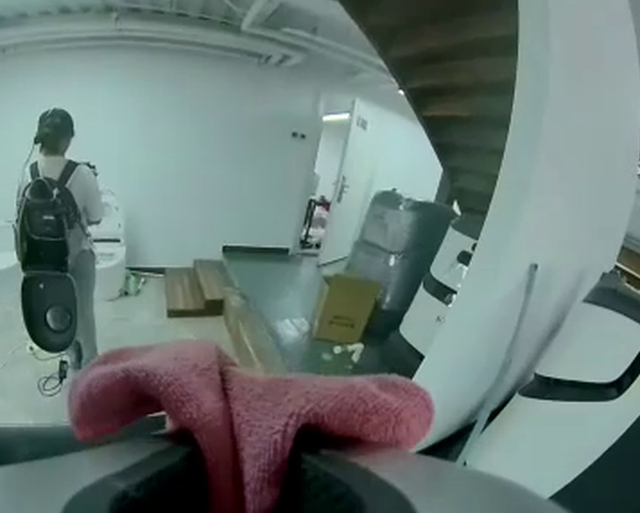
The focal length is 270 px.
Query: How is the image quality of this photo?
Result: It is somewhat soft and blurry, with a cool greenish tint and wide-angle distortion.
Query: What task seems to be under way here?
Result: The gripper is holding a pink cloth, possibly to wipe something down.
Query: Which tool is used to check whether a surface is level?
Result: A spirit level
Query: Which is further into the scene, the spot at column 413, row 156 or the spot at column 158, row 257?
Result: the spot at column 413, row 156
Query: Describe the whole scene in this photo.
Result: A pink cloth is held in a gripper in the foreground, inside a white-walled indoor space. A person wearing a dark backpack stands on the left facing away, and an open cardboard box sits on the floor near a large grey wrapped object. There are wooden steps, an open door in the back, and large white curved objects on the right.
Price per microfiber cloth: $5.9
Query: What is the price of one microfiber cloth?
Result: $5.9
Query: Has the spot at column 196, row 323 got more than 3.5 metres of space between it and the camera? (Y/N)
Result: N
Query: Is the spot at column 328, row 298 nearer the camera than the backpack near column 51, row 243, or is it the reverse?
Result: the backpack near column 51, row 243
